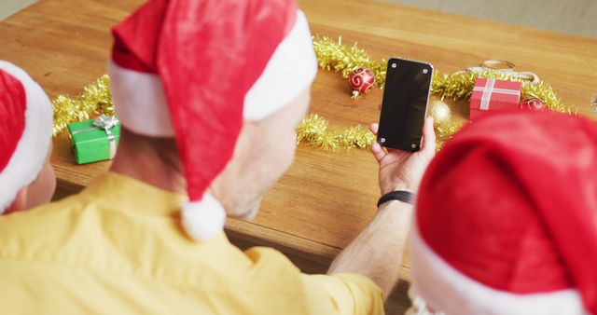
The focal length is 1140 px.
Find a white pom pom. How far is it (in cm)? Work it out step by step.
Pixel: (203, 218)
Endpoints: (188, 235), (217, 200)
Apparent size = √((217 - 188)² + (235 - 200)²) = 45 px
Real size ≈ 5.7 cm
Depth = focal length · real size / apparent size = 1140 · 5.7 / 45 = 144.4 cm
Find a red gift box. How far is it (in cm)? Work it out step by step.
Pixel: (493, 96)
Endpoints: (470, 102), (521, 87)
Apparent size = √((521 - 470)² + (102 - 87)²) = 53 px
Real size ≈ 9.6 cm
Depth = focal length · real size / apparent size = 1140 · 9.6 / 53 = 206.5 cm
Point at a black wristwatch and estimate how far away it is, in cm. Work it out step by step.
Pixel: (397, 197)
Endpoints: (377, 201), (414, 195)
Apparent size = √((414 - 377)² + (201 - 195)²) = 37 px
Real size ≈ 6.1 cm
Depth = focal length · real size / apparent size = 1140 · 6.1 / 37 = 187.9 cm
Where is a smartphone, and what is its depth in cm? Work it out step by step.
Pixel: (404, 103)
Endpoints: (398, 149), (410, 61)
Apparent size = √((410 - 398)² + (149 - 61)²) = 89 px
Real size ≈ 14.9 cm
Depth = focal length · real size / apparent size = 1140 · 14.9 / 89 = 190.9 cm
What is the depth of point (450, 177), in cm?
131.8
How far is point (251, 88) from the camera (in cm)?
146.6
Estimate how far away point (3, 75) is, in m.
1.66
